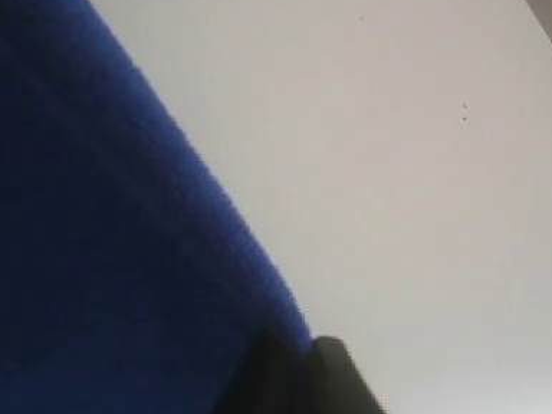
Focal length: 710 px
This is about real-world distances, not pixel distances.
Going straight from the spot at x=457, y=143 to the spot at x=546, y=200 covers 0.056m.
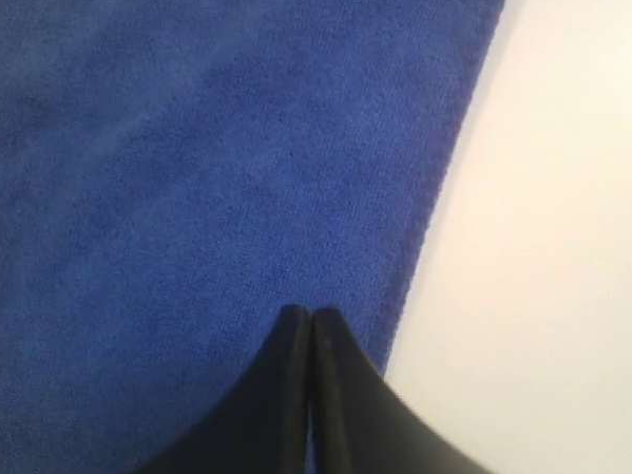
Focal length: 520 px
Going straight from the spot at x=588, y=13 to the spot at x=487, y=252 covers 0.077m.
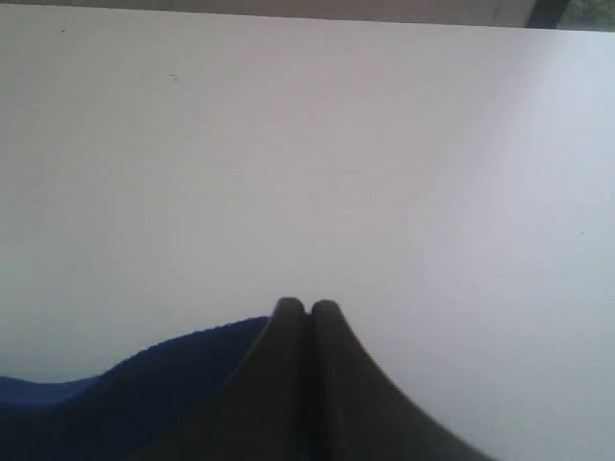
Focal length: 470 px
Going straight from the spot at x=191, y=289 to the spot at x=322, y=224 covers 0.087m.
